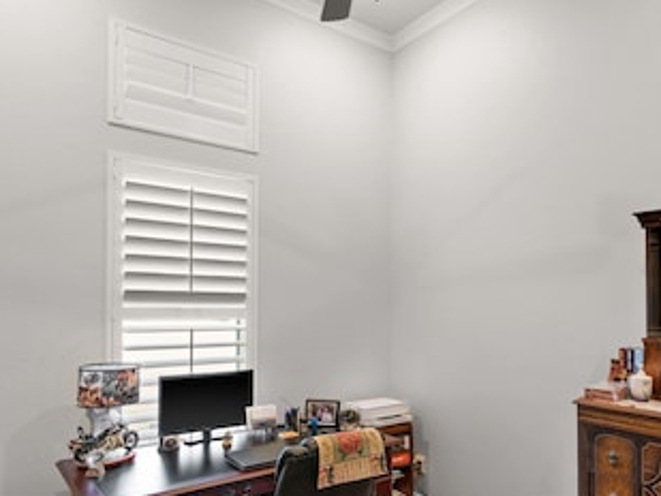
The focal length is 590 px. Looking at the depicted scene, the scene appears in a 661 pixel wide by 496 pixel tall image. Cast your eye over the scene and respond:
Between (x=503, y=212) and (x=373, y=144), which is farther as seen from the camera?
(x=373, y=144)

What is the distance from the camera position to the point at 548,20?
125 inches

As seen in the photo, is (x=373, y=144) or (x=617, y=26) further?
(x=373, y=144)

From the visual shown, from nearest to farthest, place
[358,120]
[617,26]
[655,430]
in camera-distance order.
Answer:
[655,430] → [617,26] → [358,120]

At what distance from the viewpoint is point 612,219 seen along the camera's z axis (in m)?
2.83

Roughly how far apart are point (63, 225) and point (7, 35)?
963 millimetres

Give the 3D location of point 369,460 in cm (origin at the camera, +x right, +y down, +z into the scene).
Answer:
(17, 85, 243)

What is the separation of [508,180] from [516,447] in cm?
154

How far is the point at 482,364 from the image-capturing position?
3574 millimetres

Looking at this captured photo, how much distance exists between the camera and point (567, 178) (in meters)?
3.06

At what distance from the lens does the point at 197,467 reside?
2822 millimetres

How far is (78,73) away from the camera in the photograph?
10.2ft

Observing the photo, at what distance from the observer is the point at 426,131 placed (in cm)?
405

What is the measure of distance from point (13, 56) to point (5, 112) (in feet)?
0.92

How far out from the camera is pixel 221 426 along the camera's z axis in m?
3.24

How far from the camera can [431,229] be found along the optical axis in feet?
13.1

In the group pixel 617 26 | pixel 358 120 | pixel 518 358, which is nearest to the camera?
pixel 617 26

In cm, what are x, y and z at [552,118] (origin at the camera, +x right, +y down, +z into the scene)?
(125, -72, 316)

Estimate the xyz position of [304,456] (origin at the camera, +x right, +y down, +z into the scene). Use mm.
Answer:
(-85, 781, 2295)

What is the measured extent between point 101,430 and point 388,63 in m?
3.11

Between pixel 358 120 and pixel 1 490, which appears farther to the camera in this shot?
pixel 358 120

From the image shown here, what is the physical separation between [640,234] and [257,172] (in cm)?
222

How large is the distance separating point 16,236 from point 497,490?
2.93 meters
